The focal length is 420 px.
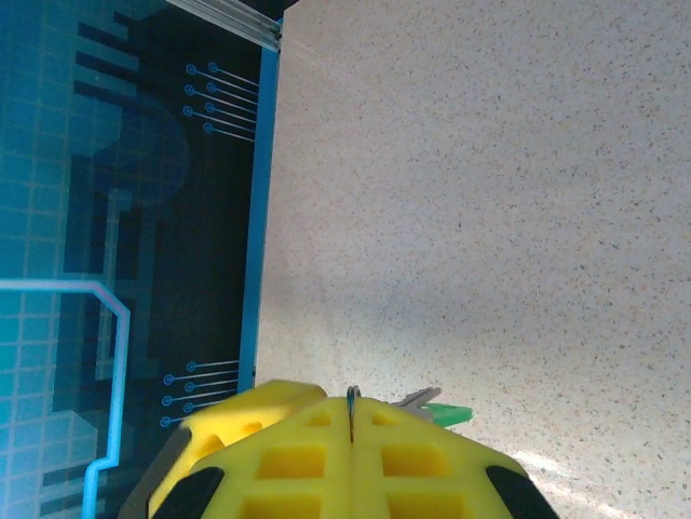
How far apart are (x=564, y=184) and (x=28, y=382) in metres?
0.72

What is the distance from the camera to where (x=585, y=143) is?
385 millimetres

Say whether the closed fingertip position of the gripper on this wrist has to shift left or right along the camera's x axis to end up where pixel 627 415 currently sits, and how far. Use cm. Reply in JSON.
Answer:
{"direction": "right", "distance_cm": 23.2}

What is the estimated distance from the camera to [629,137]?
0.36 meters

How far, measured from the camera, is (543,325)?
0.40m

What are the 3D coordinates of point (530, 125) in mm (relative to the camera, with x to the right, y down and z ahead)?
(185, -139, 423)

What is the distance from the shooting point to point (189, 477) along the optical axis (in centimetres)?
6.2

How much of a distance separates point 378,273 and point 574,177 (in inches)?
10.14

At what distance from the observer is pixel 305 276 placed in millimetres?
671

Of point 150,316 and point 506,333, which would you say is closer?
point 506,333

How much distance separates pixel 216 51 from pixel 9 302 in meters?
0.53

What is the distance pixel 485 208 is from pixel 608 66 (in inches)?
6.50

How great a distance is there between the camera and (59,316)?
24.20 inches

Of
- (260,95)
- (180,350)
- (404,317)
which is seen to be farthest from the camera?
(260,95)

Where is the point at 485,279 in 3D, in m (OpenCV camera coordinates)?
(0.147, 0.017, 0.448)

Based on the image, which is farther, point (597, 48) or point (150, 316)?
point (150, 316)

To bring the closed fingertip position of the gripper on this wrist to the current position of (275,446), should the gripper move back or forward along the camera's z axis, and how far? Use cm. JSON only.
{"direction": "back", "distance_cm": 2.2}

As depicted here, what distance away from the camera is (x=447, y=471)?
0.217 ft

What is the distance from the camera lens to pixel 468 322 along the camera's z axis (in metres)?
0.46

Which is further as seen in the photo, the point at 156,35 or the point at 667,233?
the point at 156,35

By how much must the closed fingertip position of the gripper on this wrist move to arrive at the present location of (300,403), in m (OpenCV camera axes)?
(-0.013, 0.000, 0.011)

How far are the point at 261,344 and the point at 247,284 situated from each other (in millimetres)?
132

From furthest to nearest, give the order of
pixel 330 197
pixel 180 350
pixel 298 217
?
1. pixel 180 350
2. pixel 298 217
3. pixel 330 197

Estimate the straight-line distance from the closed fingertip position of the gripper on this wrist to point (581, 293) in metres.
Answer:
0.35

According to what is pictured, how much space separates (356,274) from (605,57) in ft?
1.19

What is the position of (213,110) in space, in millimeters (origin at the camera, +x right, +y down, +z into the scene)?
(-244, -279, 768)

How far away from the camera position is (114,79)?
0.65 m
